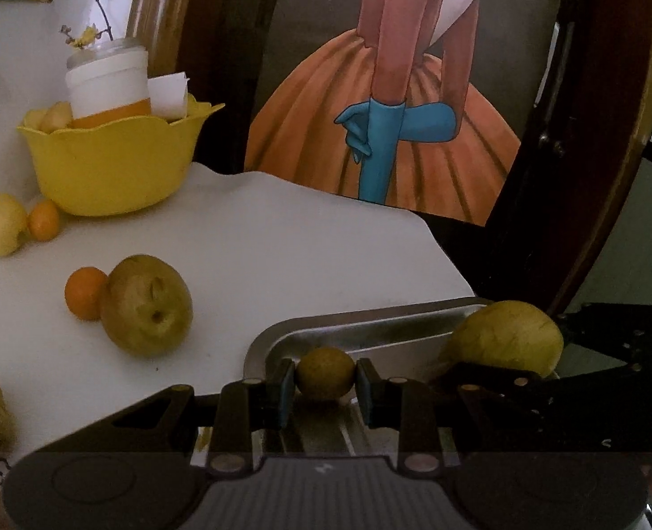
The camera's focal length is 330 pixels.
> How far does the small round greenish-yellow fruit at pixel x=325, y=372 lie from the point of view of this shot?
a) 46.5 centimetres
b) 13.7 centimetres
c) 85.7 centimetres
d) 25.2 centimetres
b) 13.7 centimetres
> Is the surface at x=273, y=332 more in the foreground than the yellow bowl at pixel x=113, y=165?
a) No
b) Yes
b) Yes
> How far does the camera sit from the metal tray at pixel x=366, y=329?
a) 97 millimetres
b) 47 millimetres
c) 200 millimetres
c) 200 millimetres
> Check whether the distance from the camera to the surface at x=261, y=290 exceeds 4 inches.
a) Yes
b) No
a) Yes
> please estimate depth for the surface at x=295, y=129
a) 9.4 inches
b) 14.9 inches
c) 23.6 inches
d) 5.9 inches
c) 23.6 inches
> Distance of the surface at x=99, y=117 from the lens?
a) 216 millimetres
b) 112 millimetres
a) 216 millimetres
